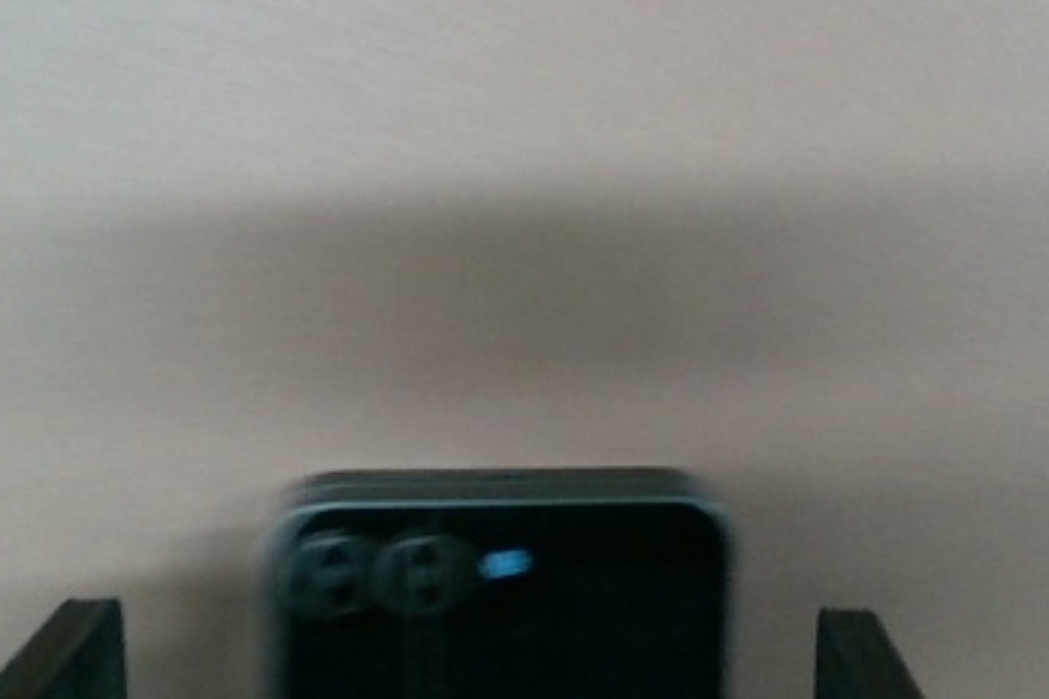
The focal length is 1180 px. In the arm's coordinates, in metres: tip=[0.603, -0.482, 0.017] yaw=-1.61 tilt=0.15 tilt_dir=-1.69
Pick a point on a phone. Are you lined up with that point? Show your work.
Phone: pixel (494, 643)
Where the gripper would land: (466, 592)
Offset right in the image ≈ 0.004 m
Offset up in the image ≈ -0.009 m
Image right, in the arm's axes = (cos(yaw), sin(yaw)) = (cos(-1.61), sin(-1.61)) = (-0.039, -0.999)
Image up, in the arm's axes = (-sin(yaw), cos(yaw)) = (0.999, -0.039)
Move = offset right * image right + offset up * image up = 0.004 * (-0.039, -0.999) + (-0.009) * (0.999, -0.039) = (-0.009, -0.004) m
New position = tip + move = (0.603, -0.482) + (-0.009, -0.004) = (0.594, -0.486) m
Length of the move = sqrt((-0.009)^2 + (-0.004)^2) = 0.010 m
Lined up (within 0.02 m)? 0.010 < 0.02, so yes
